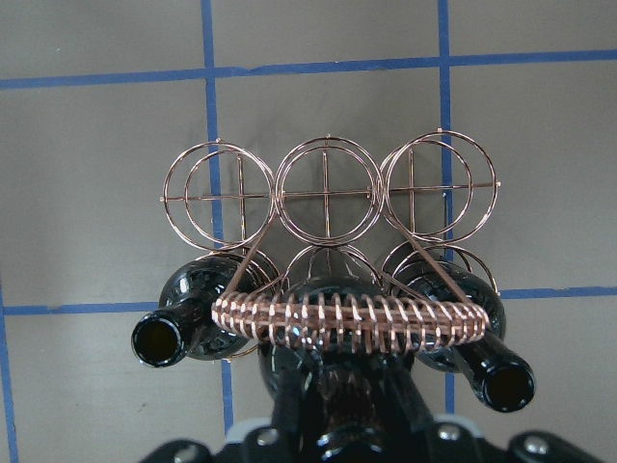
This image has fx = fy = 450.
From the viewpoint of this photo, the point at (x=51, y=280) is 18.6in away.
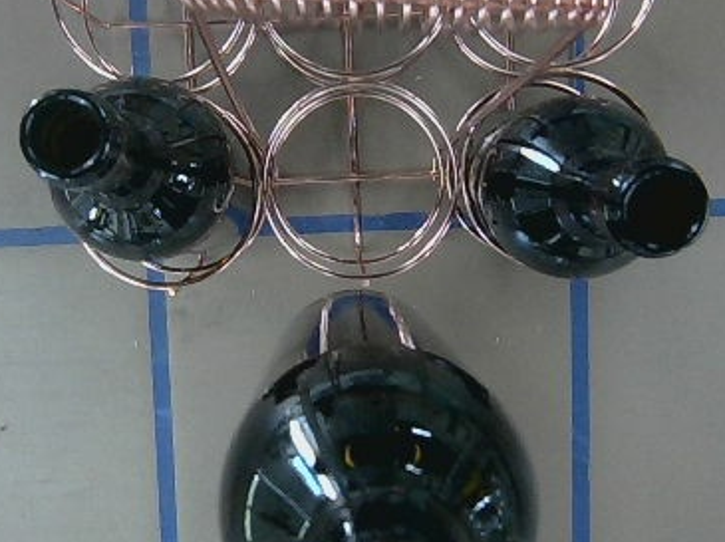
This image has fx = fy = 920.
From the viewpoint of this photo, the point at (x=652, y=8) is 19.8in away.
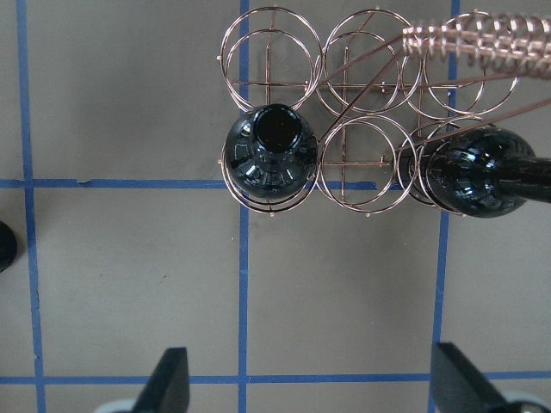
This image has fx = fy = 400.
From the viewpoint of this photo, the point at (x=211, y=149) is 17.8in away.
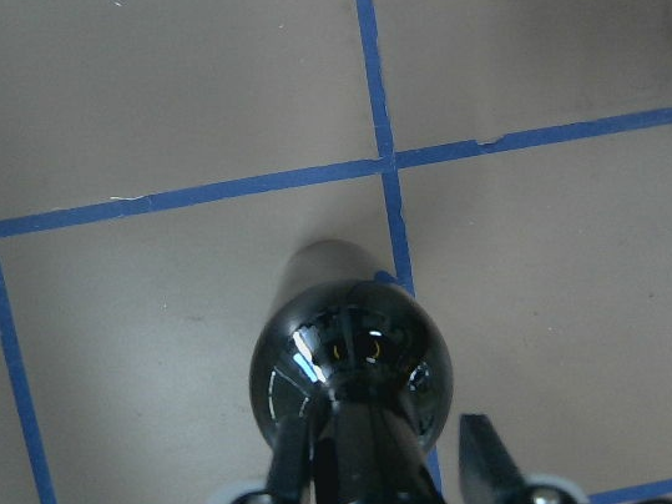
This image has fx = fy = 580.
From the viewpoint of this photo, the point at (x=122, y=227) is 13.5in away.
